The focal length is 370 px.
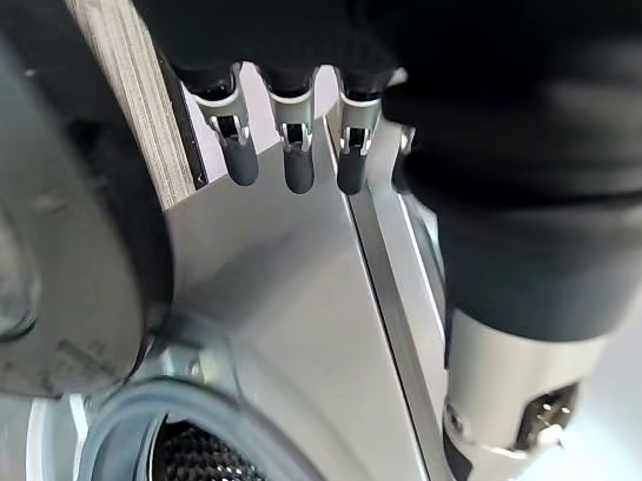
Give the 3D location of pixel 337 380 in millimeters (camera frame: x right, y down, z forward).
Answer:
(9, 80, 206)

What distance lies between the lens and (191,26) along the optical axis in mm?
78

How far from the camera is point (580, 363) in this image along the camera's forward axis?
65 mm

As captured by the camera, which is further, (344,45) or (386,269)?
(386,269)

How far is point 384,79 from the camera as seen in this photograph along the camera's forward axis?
0.377 feet

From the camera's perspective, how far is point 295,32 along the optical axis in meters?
0.071

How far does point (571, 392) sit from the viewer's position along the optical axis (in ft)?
0.228

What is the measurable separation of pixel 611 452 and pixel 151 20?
210mm

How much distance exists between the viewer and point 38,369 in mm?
272

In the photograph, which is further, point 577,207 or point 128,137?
point 128,137

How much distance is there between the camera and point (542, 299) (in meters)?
0.061

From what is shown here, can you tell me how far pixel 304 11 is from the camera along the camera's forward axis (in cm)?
6.5

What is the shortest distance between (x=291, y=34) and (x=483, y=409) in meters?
0.087

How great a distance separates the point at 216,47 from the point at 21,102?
12.4cm

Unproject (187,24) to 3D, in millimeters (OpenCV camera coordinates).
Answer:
(-26, -42, 78)

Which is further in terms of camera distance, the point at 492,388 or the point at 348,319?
the point at 348,319

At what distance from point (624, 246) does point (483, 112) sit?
30 millimetres

